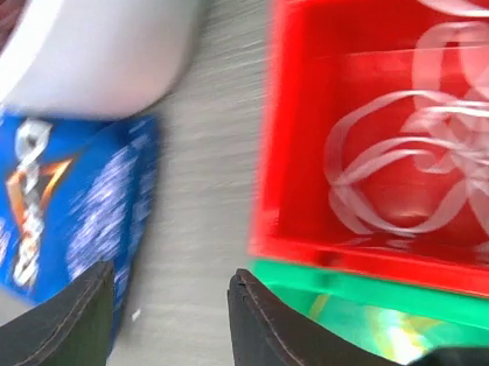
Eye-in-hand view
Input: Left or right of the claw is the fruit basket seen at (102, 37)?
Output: My answer: left.
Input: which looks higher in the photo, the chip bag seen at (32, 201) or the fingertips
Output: The chip bag seen at (32, 201) is higher in the photo.
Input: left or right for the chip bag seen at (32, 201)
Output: Left.
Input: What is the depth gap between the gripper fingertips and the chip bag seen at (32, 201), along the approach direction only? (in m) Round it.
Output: 0.16m from the fingertips.
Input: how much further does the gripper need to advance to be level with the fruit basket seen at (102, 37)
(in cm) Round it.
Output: About 13cm along the axis.
